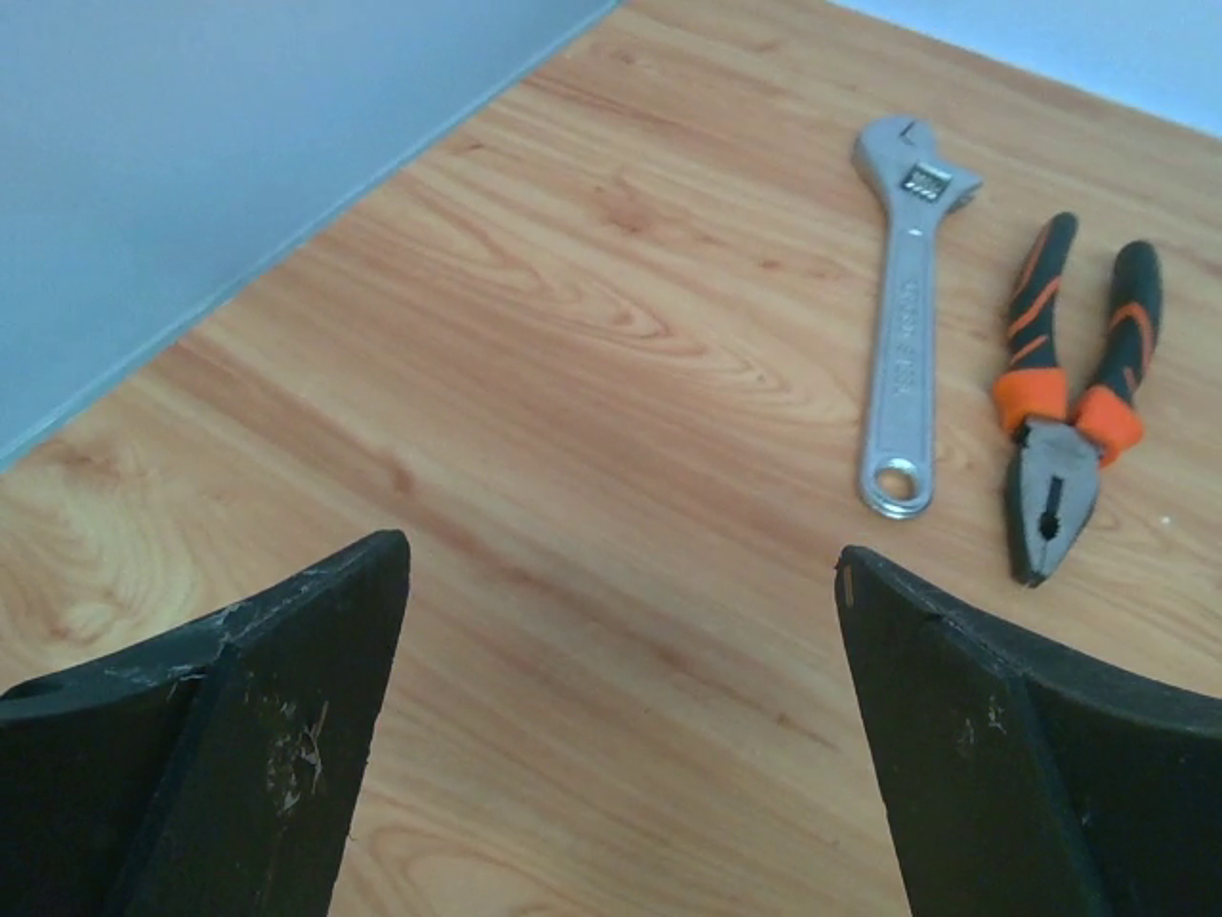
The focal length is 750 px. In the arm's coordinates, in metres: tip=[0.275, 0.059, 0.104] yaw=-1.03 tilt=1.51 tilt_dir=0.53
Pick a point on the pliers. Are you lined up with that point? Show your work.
Pliers: at (1062, 440)
Going straight down, the gripper lands at: (599, 708)
Error right in the image ≈ 0.167 m
Error up in the image ≈ 0.101 m
Image right, in the arm's axes = (cos(yaw), sin(yaw)) = (cos(-1.03), sin(-1.03)) = (0.515, -0.857)
Image up, in the arm's axes = (-sin(yaw), cos(yaw)) = (0.857, 0.515)
Move = error right × image right + error up × image up = 0.167 × (0.515, -0.857) + 0.101 × (0.857, 0.515) = (0.173, -0.091) m
Target = tip + move = (0.275, 0.059) + (0.173, -0.091) = (0.448, -0.032) m
Distance to move = √(0.173² + (-0.091)²) = 0.195 m
Lined up (within 0.02 m)? 0.195 ≥ 0.02, so no
